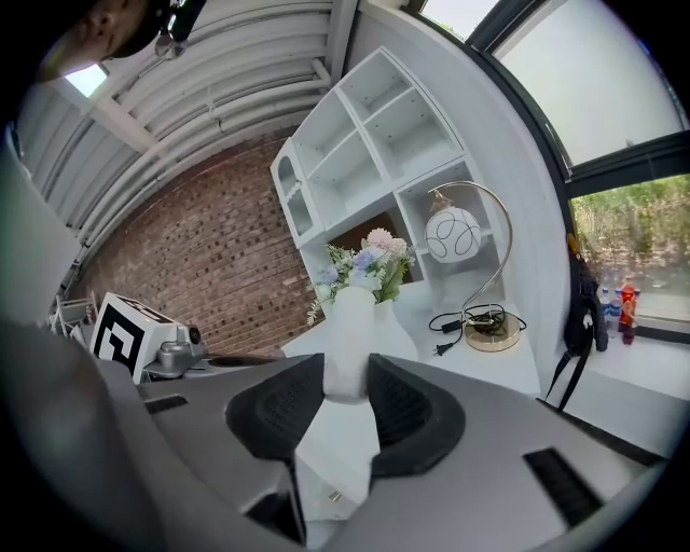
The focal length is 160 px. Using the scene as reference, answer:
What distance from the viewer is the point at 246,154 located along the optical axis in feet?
3.871

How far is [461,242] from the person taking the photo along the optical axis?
294mm

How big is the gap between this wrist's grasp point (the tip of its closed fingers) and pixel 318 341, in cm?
73.8

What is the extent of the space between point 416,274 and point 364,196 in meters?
0.611

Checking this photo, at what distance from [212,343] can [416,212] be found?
181.7cm

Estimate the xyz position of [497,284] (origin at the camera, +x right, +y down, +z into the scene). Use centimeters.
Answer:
(64.2, 3.7, 55.0)

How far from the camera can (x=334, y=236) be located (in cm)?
109.7

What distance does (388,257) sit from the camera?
29.4 cm

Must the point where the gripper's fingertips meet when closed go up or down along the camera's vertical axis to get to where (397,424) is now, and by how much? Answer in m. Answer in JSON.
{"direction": "down", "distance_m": 0.033}

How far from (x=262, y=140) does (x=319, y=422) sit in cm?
207.7

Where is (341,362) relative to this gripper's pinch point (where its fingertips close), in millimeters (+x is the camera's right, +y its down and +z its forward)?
(3, 10, 3)

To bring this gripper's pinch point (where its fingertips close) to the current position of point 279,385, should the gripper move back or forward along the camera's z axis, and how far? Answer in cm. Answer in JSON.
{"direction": "back", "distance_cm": 4.0}

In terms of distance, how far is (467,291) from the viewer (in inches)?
24.93

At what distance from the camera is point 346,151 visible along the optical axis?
69.1 cm

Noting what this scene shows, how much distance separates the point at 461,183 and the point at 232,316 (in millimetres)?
1630

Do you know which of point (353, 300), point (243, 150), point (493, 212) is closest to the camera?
point (353, 300)

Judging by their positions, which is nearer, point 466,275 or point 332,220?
point 466,275

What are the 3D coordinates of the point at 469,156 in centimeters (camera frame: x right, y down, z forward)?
(38.1, -37.0, 36.8)

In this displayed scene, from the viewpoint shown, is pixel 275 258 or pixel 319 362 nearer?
pixel 319 362

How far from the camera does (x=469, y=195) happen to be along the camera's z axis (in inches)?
22.25

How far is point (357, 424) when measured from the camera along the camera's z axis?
0.377m

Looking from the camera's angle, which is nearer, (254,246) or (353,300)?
(353,300)

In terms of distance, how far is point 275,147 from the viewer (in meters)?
1.228

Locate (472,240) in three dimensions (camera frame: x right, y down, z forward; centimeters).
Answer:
(26.2, -7.2, 28.7)

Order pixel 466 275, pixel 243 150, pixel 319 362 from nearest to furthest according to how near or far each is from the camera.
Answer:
pixel 319 362
pixel 466 275
pixel 243 150

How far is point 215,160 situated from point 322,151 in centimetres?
115.6

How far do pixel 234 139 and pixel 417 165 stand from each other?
164.1 cm
